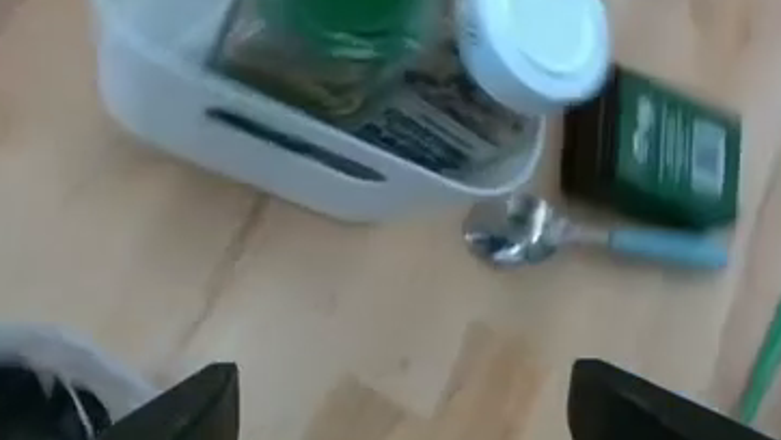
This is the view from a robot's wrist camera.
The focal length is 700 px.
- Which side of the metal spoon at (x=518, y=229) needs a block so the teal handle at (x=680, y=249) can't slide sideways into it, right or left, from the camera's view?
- Right
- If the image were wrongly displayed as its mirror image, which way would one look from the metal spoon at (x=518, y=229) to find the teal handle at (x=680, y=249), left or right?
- Left
